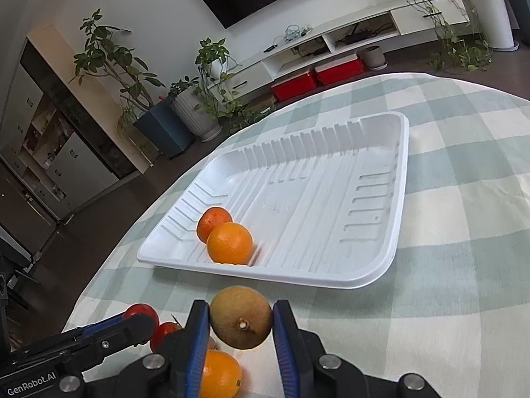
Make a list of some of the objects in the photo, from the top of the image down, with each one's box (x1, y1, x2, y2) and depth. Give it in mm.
1. green potted plant: [74, 9, 193, 158]; 1877 mm
2. red box: [315, 54, 365, 85]; 1664 mm
3. red box: [271, 68, 318, 102]; 1865 mm
4. white planter: [172, 88, 221, 142]; 2188 mm
5. blue planter: [133, 100, 195, 159]; 2360 mm
6. white plastic tray: [138, 112, 409, 289]; 242 mm
7. orange fruit: [196, 206, 232, 243]; 271 mm
8. orange fruit: [207, 222, 253, 264]; 227 mm

